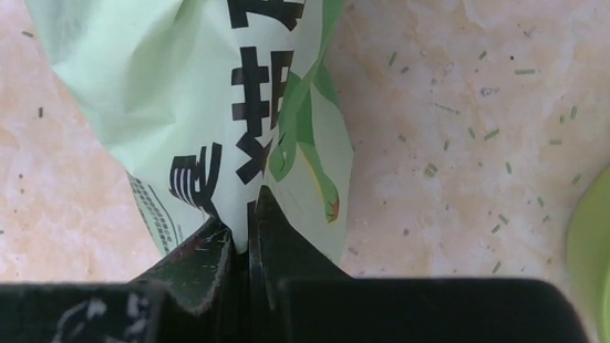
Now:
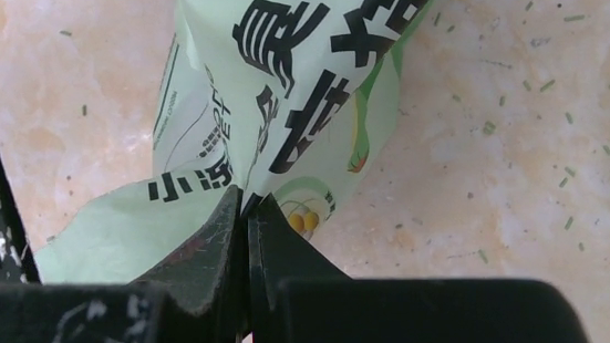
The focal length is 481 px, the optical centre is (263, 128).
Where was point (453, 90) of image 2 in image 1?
[400, 129]
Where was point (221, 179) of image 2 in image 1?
moved
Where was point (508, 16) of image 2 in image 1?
[462, 62]
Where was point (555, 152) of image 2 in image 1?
[491, 198]
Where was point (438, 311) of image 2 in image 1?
on the gripper
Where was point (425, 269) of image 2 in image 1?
hidden
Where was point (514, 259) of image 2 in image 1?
hidden
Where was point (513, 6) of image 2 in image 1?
[467, 53]
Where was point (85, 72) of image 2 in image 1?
[44, 75]
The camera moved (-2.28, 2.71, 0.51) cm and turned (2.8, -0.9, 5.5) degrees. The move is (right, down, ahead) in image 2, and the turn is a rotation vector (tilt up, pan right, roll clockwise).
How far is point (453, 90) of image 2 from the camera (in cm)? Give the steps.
Match in image 1: (400, 129)
Lens distortion: small
With the camera's turn undone = (400, 129) rotated by (-2.8, 0.9, -5.5) degrees = (409, 139)
Disparity in y = 139 - 90 = 49 px
Pixels from centre = 139 - 128 = 11 px
Depth = (focal length × move down - pixels from centre × move ahead) / disparity = (481 × 2.71 - 11 × 0.51) / 49 = (1303.51 - 5.61) / 49 = 1297.9 / 49 = 26.5 cm
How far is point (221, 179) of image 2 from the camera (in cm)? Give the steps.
Match in image 1: it moved, so can't triangulate
Depth ≈ 16.4 cm
